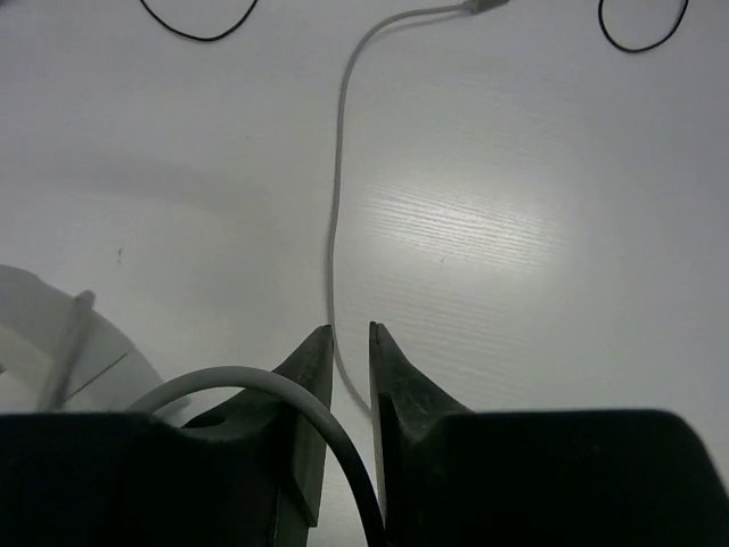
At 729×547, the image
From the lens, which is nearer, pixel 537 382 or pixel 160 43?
pixel 537 382

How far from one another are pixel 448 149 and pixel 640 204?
0.529 feet

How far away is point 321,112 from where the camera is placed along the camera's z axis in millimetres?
361

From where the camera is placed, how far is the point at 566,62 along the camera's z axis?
14.66 inches

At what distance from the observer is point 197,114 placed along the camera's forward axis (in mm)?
358

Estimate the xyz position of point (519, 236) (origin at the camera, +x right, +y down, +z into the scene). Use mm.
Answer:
(120, -32, 353)

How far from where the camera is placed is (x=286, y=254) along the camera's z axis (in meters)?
0.346

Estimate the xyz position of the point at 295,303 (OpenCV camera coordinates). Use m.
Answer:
(-0.054, 0.020, 0.342)

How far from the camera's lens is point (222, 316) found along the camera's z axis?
0.339 metres

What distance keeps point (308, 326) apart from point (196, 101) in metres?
0.202

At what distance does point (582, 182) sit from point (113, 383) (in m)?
0.394

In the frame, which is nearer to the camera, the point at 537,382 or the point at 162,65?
the point at 537,382

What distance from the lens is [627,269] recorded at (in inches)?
13.85

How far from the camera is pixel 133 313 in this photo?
0.338 m

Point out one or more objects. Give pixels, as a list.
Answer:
- cable (238, 378)

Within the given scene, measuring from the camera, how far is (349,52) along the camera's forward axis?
368 mm

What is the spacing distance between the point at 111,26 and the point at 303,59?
0.161m
